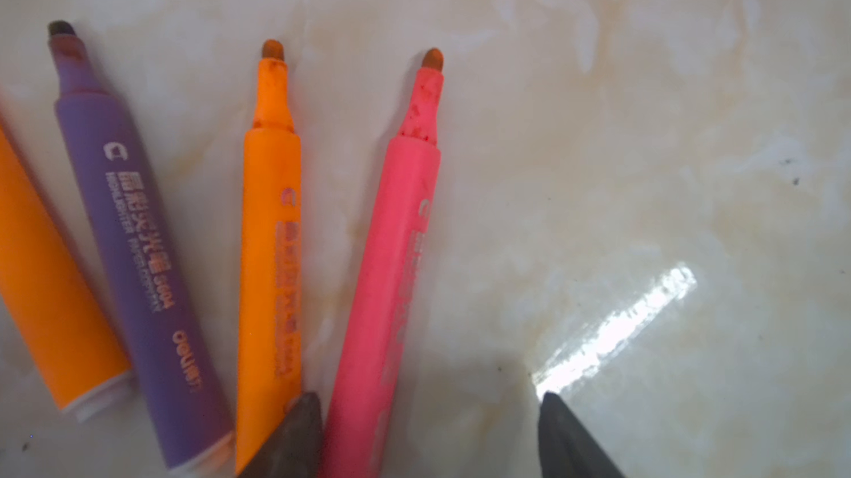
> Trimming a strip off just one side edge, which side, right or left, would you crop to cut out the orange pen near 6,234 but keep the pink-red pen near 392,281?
left
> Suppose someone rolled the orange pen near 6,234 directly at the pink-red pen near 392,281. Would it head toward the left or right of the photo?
right
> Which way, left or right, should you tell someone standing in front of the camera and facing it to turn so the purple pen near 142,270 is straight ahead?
right
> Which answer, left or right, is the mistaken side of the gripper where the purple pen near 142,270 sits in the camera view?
right
